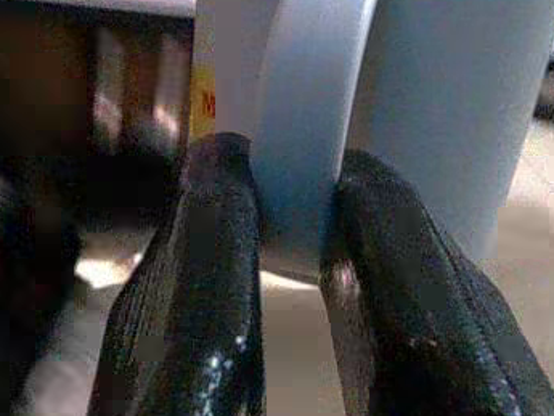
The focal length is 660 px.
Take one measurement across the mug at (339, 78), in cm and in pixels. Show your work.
Real size ≈ 6.5 cm
Edges: (194, 65), (535, 96)
Size in pixels = √((535 - 194)² + (96 - 65)²) = 342 px
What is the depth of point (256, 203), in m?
0.088
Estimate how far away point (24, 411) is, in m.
0.914
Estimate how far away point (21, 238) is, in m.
0.997
